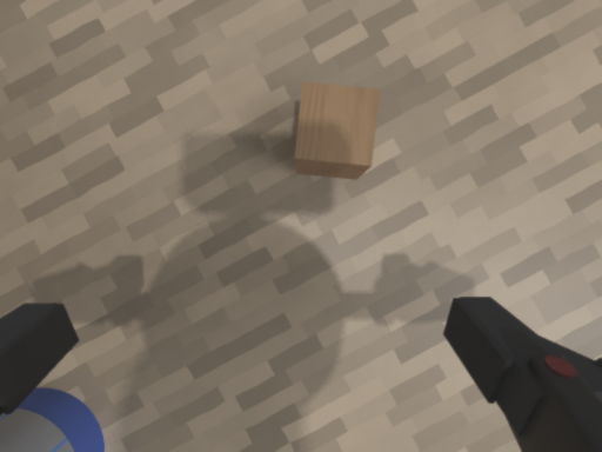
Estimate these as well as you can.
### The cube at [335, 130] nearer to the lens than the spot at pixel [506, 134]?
Yes.

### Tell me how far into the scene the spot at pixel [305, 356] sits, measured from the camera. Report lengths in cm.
13.1

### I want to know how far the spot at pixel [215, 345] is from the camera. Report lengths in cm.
13.2

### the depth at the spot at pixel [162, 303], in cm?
13.2

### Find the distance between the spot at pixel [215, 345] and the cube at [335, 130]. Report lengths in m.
0.114

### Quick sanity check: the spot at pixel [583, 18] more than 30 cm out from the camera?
No.

